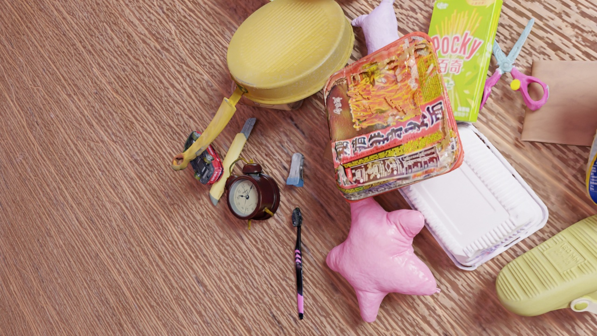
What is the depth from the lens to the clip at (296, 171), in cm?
71.1
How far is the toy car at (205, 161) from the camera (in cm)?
80.1
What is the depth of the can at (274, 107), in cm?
71.5
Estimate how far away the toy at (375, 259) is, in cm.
60.4
